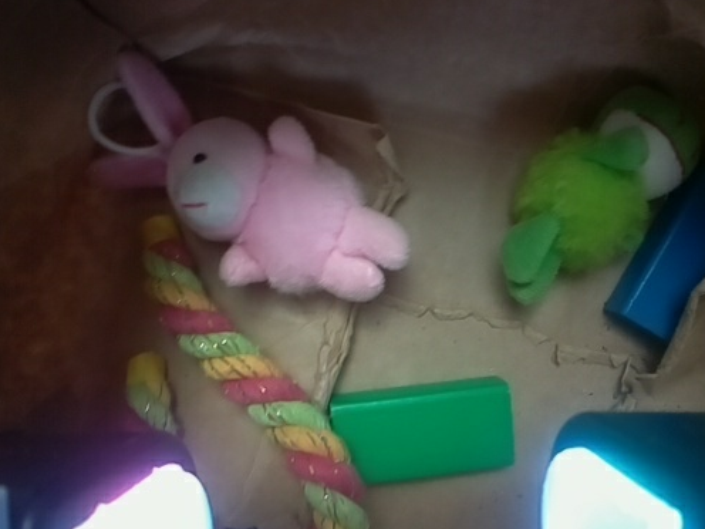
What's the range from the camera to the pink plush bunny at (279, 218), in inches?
It's roughly 5.7 inches from the lens.
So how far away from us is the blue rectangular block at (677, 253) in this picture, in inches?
Roughly 6.2 inches.
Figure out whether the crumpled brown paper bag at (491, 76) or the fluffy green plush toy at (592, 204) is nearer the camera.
I'd say the fluffy green plush toy.
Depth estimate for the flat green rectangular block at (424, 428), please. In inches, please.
That's 6.4 inches.
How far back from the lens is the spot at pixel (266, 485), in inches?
It's roughly 6.5 inches from the lens.
